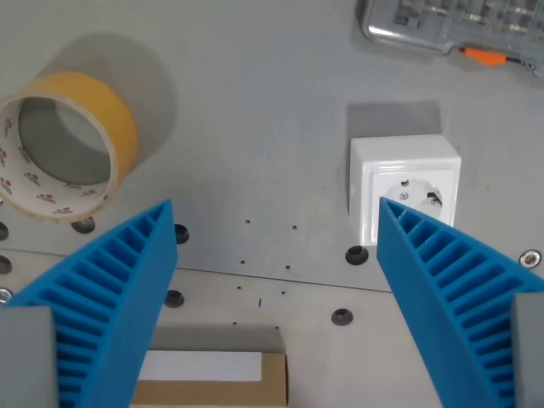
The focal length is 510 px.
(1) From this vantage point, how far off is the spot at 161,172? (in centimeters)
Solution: The spot at 161,172 sits about 37.2 cm away.
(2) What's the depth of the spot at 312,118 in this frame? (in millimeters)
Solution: 354 mm.
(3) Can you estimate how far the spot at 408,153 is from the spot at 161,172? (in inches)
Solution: Roughly 6.8 in.
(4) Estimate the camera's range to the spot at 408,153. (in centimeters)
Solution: 32.9 cm from the camera.
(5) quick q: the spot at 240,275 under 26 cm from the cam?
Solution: Nope.
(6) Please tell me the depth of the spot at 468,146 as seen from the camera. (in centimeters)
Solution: Close to 36.4 cm.
